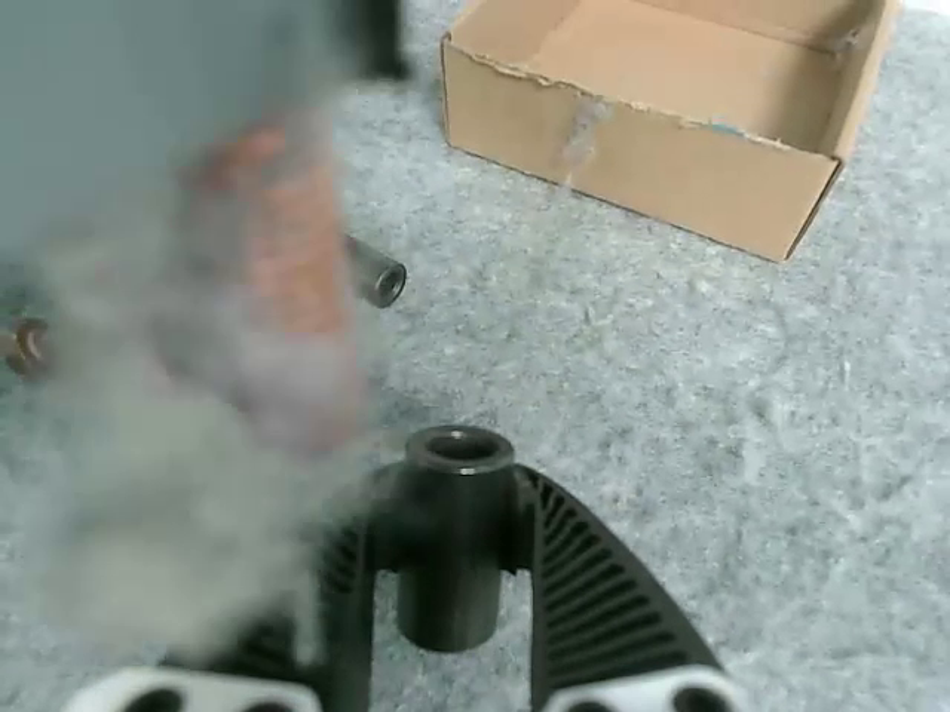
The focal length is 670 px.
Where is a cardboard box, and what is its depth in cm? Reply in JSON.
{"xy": [734, 100], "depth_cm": 30.9}
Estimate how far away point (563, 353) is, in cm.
23.4
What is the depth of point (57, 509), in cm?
20.1
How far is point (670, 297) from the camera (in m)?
0.248
